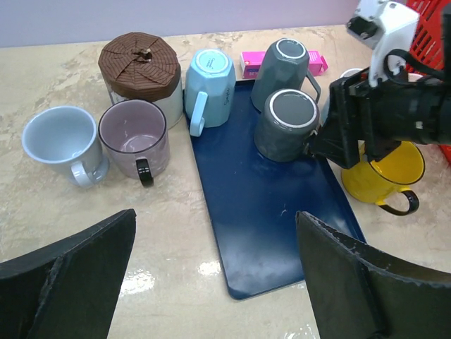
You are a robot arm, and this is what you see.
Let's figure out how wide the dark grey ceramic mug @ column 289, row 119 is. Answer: 0.076 metres
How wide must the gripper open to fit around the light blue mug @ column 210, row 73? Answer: 0.076 metres
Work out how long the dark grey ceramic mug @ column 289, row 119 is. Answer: 0.115 metres
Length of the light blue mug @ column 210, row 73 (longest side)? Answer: 0.122 metres
